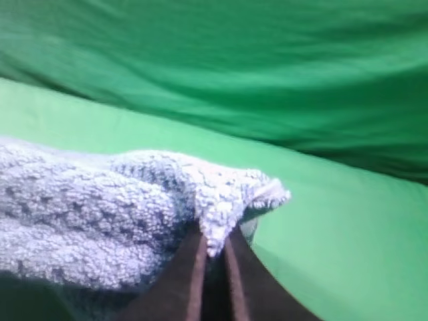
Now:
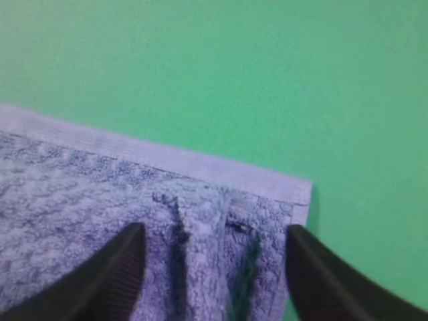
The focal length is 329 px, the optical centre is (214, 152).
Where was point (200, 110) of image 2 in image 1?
out of view
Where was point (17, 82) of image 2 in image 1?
out of view
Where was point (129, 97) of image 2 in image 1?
out of view
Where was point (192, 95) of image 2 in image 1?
out of view
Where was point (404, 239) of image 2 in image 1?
out of view
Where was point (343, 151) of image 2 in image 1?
out of view
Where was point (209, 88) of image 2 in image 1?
out of view
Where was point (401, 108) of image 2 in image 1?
out of view
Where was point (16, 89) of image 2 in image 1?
out of view
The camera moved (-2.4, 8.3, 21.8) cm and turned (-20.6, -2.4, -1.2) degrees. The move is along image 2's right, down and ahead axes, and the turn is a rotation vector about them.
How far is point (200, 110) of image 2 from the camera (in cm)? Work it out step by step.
Same point in image 1: out of view, so can't triangulate
Estimated depth ≈ 17.5 cm
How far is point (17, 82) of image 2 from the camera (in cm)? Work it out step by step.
Same point in image 1: out of view, so can't triangulate
Estimated depth ≈ 17.2 cm
